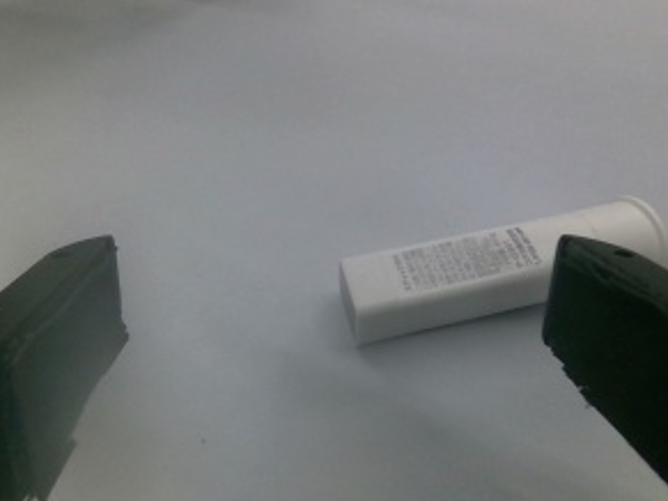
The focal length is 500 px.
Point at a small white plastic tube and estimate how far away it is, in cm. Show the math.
Pixel: (418, 288)
Edges: (346, 303), (663, 229)
Size in the image = sqrt((663 - 346)**2 + (303 - 229)**2) = 326 px
Physical size ~ 9.0 cm
Distance = focal length * physical size / size in the image = 500 * 9.0 / 326 = 13.8 cm
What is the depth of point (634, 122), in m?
0.20
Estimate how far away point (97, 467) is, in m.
0.13
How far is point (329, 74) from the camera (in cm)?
23.0
